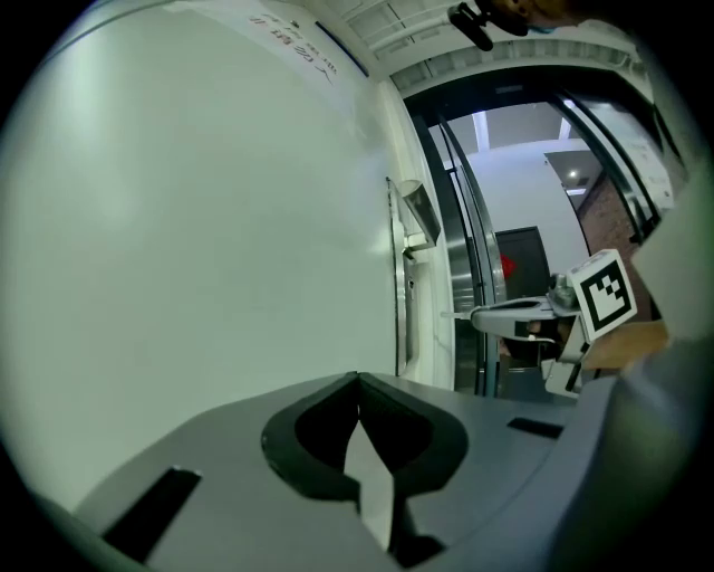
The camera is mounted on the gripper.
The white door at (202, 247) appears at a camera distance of 6.4 cm.
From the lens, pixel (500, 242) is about 245.7 cm away.
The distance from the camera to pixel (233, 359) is 7.0 cm.
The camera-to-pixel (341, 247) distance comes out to 15.4 cm.
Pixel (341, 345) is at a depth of 13.7 cm.
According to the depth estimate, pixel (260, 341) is 8.4 cm from the camera.
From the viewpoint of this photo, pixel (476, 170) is 267.6 cm away.
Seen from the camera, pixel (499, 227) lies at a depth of 241.9 cm.
